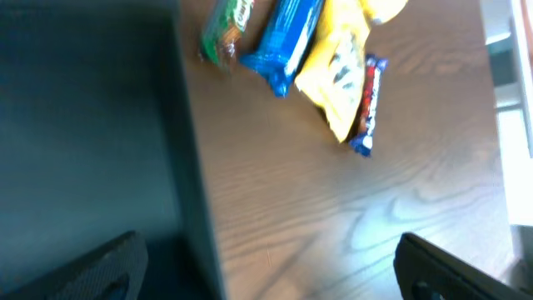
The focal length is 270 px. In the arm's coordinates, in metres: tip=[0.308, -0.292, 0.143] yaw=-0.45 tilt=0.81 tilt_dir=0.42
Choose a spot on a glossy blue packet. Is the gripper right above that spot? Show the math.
Glossy blue packet: at (363, 126)
Spot straight below the gripper: (163, 211)
Gap right in the picture ≈ 0.220 m
Gap up in the picture ≈ 0.093 m
Picture right, in the arm's axes = (cos(yaw), sin(yaw)) = (cos(-0.45), sin(-0.45)) = (0.900, -0.435)
Picture up, in the arm's axes = (-sin(yaw), cos(yaw)) = (0.435, 0.900)
Move = gap right × picture right + gap up × picture up = 0.220 × (0.900, -0.435) + 0.093 × (0.435, 0.900) = (0.238, -0.012) m
Goal = tip + move = (0.308, -0.292) + (0.238, -0.012) = (0.546, -0.304) m
Distance to move = √(0.238² + (-0.012)²) = 0.238 m
Lined up (within 0.02 m)? 0.238 ≥ 0.02, so no
